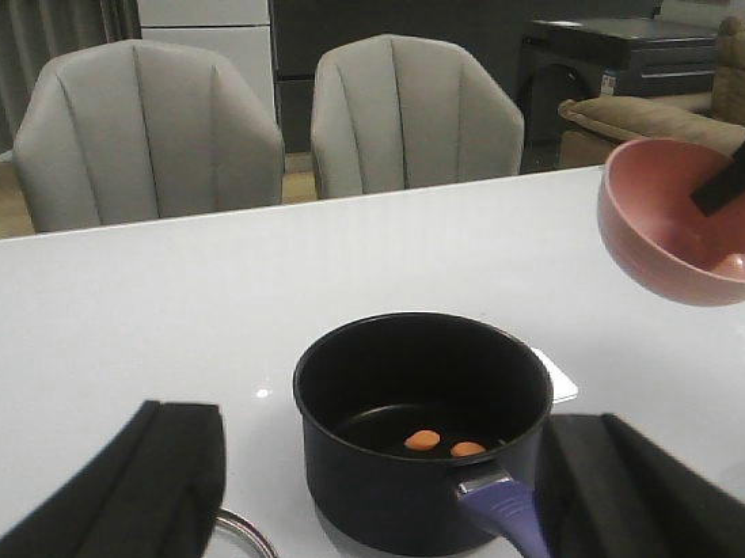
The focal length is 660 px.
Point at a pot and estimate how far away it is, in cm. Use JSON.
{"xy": [383, 379], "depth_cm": 52.6}
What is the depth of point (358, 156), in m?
1.42
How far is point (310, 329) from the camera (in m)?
0.66
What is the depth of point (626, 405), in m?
0.55
